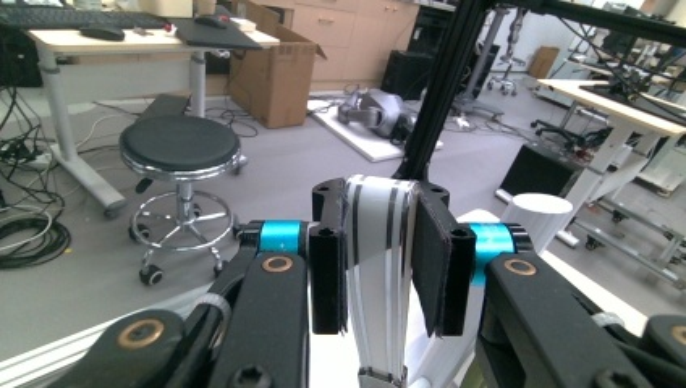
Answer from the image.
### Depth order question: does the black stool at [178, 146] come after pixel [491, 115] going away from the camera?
no

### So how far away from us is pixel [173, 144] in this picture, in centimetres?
94 centimetres

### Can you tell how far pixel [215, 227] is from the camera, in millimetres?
1280 millimetres

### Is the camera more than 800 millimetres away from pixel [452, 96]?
yes

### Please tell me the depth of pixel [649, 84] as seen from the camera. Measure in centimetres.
165 centimetres

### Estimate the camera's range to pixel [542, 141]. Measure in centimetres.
315 centimetres

